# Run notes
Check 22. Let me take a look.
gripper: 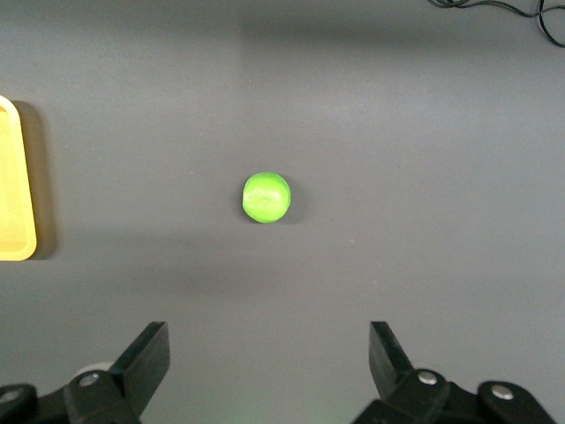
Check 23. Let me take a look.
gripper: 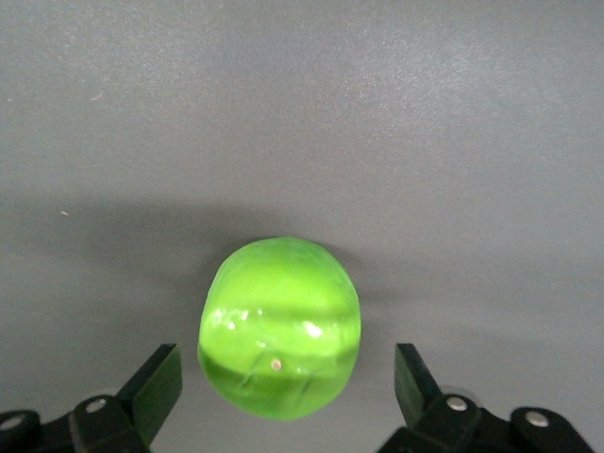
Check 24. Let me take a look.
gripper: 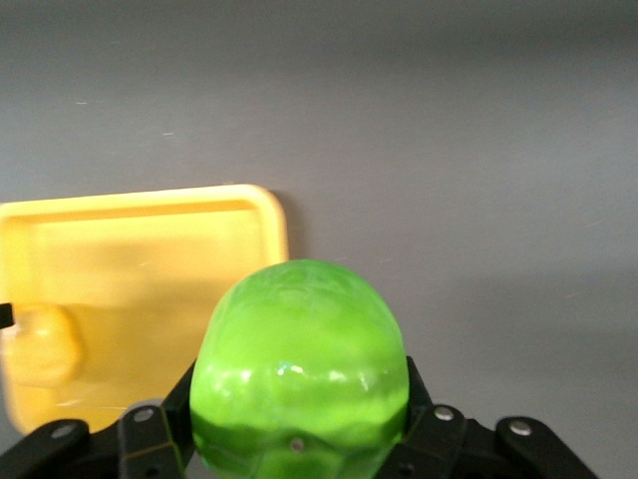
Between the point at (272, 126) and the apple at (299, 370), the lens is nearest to the apple at (299, 370).
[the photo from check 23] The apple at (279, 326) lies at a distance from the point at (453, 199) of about 4.9 inches.
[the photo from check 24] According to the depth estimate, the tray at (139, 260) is 16.1 inches from the camera.
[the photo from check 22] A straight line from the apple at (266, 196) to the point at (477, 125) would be 14.3 inches long.
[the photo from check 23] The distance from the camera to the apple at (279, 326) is 5.2 inches.
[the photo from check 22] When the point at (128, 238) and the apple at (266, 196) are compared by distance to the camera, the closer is the apple at (266, 196).
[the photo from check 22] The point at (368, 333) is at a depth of 24.5 inches.
